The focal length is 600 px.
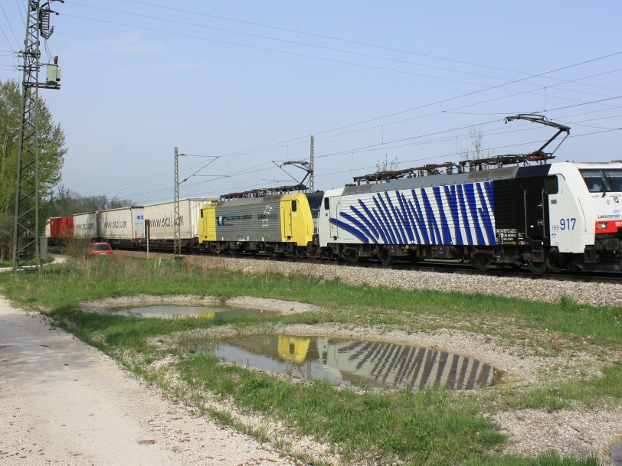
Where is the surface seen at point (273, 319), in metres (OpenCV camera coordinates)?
(-0.91, 2.10, 14.64)

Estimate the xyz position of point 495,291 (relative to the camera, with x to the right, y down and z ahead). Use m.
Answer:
(5.33, 1.67, 17.11)

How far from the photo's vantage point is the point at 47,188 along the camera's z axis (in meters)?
41.8

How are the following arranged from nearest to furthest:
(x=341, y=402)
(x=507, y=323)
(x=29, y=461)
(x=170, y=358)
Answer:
(x=29, y=461), (x=341, y=402), (x=170, y=358), (x=507, y=323)

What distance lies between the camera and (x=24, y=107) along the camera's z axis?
25.6 m

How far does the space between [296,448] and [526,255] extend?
568 inches

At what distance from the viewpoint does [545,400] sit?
7.07 m

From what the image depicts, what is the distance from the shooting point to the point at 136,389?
27.2ft

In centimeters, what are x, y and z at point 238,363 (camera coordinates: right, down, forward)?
(-123, 222, 1034)

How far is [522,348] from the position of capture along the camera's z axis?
1054 cm

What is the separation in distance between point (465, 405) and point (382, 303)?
31.6ft

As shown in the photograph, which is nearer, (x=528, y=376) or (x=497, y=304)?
(x=528, y=376)

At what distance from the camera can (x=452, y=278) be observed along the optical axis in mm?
18681

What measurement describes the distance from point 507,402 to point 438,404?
2.81 ft

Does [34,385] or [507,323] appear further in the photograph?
[507,323]

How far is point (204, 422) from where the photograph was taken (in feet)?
22.4

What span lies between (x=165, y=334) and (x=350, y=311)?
4995 mm

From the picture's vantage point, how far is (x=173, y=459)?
5.64 m

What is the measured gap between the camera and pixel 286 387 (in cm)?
788

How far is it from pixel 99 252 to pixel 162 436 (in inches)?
1409

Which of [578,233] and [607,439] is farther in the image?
[578,233]

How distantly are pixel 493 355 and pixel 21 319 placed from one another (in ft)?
38.1

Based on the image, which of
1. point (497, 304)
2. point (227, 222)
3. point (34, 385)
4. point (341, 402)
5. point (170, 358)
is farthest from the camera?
point (227, 222)
